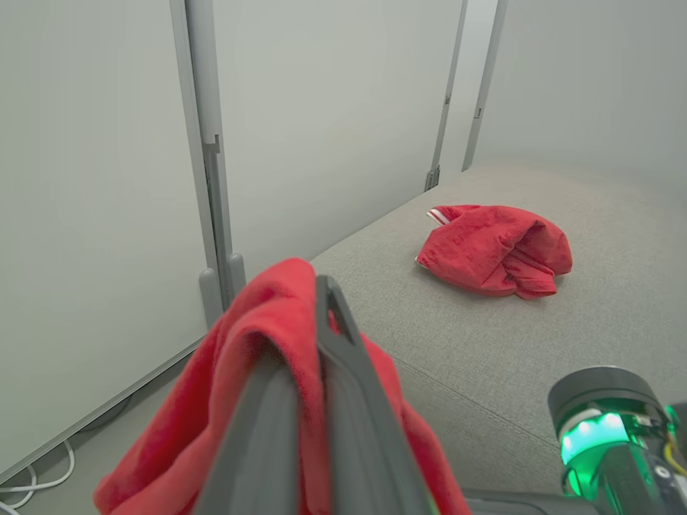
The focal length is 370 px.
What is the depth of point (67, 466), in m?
0.637
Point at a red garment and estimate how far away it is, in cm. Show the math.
Position in the image: (494, 252)
Endpoints: (429, 235), (571, 267)
Size in pixels = √((571 − 429)² + (267 − 235)²) = 146 px
Physical size ≈ 18.6 cm
Depth = focal length × physical size / size in pixels = 370 × 18.6 / 146 = 47.1 cm
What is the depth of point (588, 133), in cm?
114.6
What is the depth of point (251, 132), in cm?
73.4
